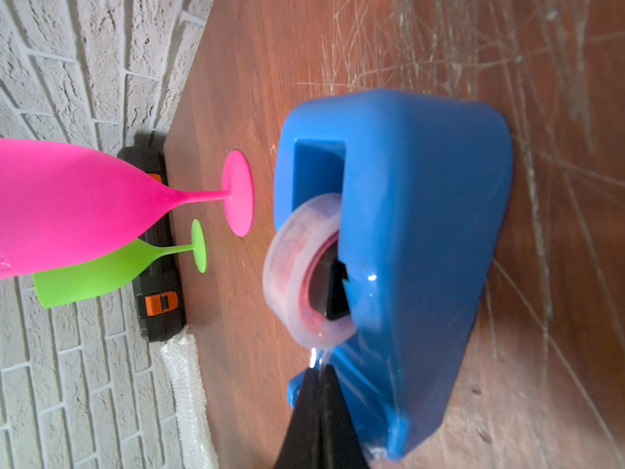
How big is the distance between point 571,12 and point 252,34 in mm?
185

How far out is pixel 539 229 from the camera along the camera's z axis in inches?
2.76

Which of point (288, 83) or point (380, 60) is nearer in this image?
point (380, 60)

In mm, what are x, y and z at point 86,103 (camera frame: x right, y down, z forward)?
(-353, -192, 428)

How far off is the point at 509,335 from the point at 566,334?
1.4cm

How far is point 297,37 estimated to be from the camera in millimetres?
148

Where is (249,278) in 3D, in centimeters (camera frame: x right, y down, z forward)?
(-5.9, 3.8, 25.4)

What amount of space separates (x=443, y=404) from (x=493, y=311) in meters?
0.04

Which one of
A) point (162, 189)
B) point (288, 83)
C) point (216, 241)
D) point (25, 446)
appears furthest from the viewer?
point (25, 446)

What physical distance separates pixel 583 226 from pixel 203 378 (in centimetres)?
57.1

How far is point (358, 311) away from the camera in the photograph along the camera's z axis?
6.9 centimetres

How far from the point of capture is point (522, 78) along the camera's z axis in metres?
0.07

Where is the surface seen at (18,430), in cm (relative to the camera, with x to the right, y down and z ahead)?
(-66.4, 41.5, 63.4)

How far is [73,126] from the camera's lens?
49.0 centimetres

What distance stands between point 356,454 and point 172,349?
2.340 ft

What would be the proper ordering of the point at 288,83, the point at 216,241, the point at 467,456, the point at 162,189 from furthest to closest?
the point at 216,241 → the point at 162,189 → the point at 288,83 → the point at 467,456

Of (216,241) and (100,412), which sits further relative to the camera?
(100,412)

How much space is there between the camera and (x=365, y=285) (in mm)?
61

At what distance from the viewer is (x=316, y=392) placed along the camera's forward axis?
0.282 feet

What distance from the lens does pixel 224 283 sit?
0.32 meters

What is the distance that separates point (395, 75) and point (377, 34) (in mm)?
18

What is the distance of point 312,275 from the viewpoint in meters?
0.07
